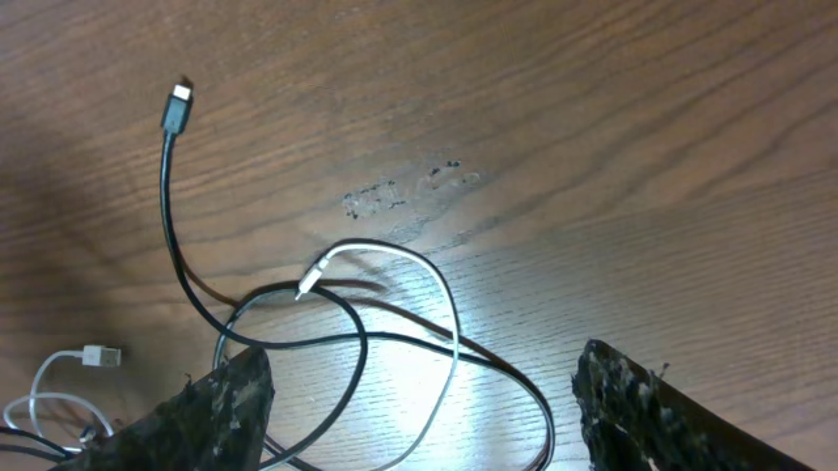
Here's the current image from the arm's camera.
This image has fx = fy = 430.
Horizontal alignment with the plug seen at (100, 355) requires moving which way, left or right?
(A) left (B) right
A
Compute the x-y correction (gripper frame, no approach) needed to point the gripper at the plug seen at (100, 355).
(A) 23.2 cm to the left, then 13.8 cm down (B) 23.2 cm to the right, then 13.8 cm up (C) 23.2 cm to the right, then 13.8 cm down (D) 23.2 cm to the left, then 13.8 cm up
A
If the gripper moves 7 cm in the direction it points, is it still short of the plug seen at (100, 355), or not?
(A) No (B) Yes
B
